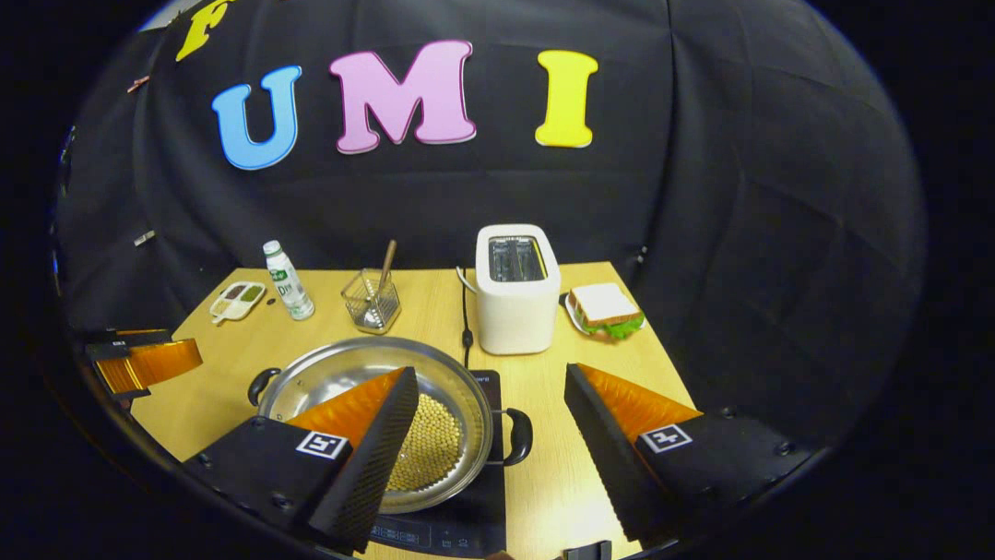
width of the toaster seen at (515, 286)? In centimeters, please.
Probably around 12.7cm.
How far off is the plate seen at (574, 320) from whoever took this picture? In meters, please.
That's 0.547m.
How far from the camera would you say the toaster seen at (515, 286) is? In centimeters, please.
Roughly 42.3cm.
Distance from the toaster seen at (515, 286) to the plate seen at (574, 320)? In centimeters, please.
Around 20.7cm, point to point.
